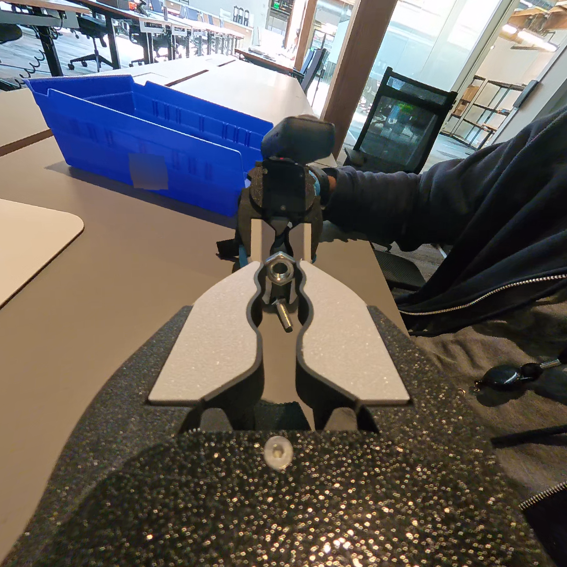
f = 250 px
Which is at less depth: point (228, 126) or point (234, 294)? point (234, 294)
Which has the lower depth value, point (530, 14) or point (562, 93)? point (562, 93)
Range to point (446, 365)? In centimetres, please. 30.9
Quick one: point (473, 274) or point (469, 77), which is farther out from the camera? point (469, 77)
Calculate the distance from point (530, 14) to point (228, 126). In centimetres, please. 621.8
